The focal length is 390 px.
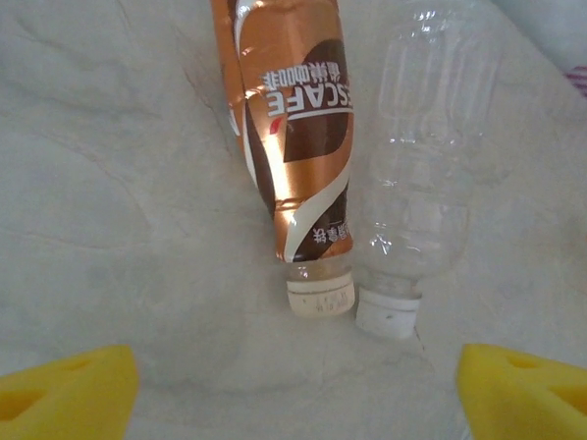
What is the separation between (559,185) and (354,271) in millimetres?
212

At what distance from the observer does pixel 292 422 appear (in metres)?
0.194

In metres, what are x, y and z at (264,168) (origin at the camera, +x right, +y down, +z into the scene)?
(-0.013, -0.023, 0.170)

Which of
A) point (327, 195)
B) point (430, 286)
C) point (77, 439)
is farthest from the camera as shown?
point (430, 286)

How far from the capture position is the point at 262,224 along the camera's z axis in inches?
7.92

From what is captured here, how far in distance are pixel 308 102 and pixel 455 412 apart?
7.99 inches

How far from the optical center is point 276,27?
0.152 metres

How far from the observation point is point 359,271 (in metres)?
0.192

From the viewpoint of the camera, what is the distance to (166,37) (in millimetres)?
195

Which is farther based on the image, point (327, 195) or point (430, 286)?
point (430, 286)

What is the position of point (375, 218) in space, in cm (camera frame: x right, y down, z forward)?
(3.9, -0.1, 18.5)

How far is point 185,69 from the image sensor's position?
0.196 meters

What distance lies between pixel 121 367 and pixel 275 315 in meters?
0.116

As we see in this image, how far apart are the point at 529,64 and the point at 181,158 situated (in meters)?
0.283

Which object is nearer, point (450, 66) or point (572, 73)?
point (450, 66)

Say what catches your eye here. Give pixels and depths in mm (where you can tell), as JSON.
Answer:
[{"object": "brown-labelled bottle", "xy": [298, 140], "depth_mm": 160}, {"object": "desk", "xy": [103, 179], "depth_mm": 175}, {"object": "clear bottle", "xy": [421, 170]}]

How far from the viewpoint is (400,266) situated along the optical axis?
0.620 feet

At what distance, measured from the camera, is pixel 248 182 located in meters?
0.201
